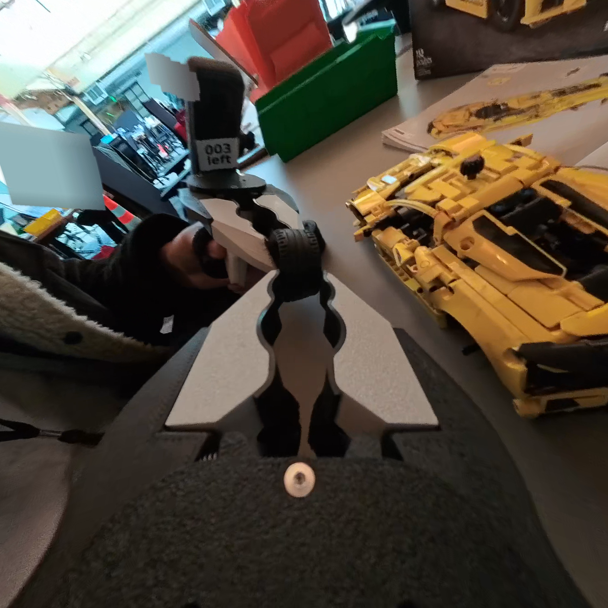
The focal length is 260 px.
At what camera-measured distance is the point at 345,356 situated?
0.082m

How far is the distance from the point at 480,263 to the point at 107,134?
6.564m

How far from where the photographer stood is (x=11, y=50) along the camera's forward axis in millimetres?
3885

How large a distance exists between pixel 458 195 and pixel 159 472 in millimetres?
201

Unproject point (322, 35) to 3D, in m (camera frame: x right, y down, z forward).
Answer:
(0.065, -0.921, 0.876)

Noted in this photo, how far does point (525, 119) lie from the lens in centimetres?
27.2

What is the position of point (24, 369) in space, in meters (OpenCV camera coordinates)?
(-0.279, 0.065, 0.257)

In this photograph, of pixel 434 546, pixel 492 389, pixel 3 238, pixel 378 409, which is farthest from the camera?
pixel 3 238

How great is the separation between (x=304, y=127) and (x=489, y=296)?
1.732ft

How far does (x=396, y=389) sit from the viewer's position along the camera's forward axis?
0.235 feet

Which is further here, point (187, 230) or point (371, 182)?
point (371, 182)

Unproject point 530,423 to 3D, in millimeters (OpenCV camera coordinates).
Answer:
(119, 63, 134)

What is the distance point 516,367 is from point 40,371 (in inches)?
16.07

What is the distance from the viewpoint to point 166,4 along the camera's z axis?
13.421 feet

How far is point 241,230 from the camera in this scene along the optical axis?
17.2cm

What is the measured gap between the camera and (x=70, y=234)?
137.11 inches

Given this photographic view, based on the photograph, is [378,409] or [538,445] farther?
[538,445]

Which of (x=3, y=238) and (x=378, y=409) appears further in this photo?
(x=3, y=238)

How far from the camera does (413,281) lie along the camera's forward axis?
20.6cm

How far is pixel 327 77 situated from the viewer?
46.3 cm

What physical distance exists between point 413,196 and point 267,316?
0.151 meters

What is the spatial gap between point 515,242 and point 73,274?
466 mm

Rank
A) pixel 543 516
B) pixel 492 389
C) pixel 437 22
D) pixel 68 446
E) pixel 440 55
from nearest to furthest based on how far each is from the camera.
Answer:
pixel 543 516 < pixel 492 389 < pixel 68 446 < pixel 437 22 < pixel 440 55
